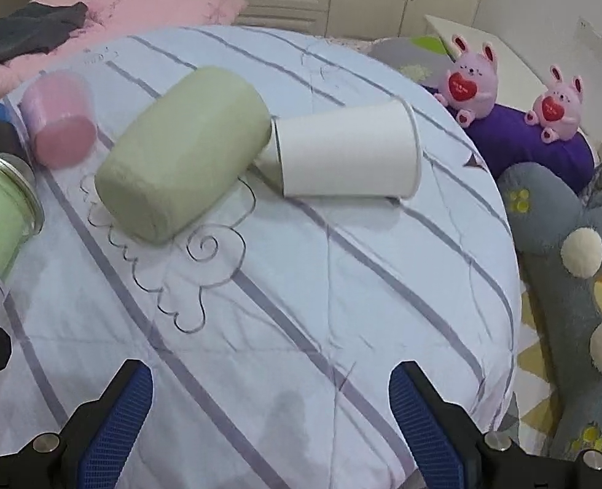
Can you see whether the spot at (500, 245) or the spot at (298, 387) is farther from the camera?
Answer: Probably the spot at (500, 245).
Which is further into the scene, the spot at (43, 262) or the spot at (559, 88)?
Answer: The spot at (559, 88) is the farther one.
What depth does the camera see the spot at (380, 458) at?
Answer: 16.5 cm, roughly.
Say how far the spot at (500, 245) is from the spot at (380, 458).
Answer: 18.1 cm or so.
